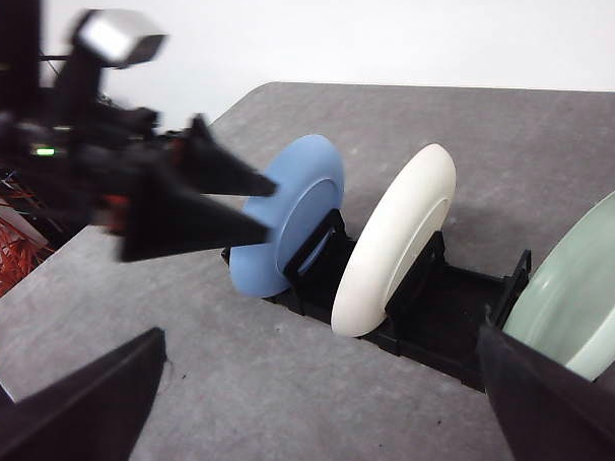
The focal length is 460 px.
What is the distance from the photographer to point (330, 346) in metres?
0.496

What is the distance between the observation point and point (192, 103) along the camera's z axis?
141.0cm

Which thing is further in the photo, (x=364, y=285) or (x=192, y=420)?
(x=192, y=420)

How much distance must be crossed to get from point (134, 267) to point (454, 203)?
49.9cm

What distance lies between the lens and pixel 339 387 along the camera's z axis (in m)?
0.458

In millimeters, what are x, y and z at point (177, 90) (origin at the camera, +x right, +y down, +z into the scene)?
(-397, -426, 1419)

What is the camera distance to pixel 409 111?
779 mm

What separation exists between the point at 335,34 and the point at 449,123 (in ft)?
1.019

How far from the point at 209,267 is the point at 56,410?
602 mm

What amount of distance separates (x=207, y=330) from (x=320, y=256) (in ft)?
0.562

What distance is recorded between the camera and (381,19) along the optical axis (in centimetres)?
78.6

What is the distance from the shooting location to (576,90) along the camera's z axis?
2.136ft

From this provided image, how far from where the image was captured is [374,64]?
861 millimetres

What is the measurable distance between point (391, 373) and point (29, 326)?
1.924 ft

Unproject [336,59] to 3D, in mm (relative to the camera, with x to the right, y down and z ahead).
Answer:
(58, -340, 915)

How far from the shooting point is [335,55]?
0.908 meters

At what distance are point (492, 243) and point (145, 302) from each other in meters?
0.478

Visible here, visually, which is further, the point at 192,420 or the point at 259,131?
the point at 259,131

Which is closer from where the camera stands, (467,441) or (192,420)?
(467,441)

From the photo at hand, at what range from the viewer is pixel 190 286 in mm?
659

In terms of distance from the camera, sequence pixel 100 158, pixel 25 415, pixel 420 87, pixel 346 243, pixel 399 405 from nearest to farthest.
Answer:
1. pixel 25 415
2. pixel 100 158
3. pixel 399 405
4. pixel 346 243
5. pixel 420 87

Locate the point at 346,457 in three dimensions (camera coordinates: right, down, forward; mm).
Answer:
(35, 201, 408)

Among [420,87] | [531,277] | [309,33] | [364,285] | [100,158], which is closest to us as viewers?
[100,158]
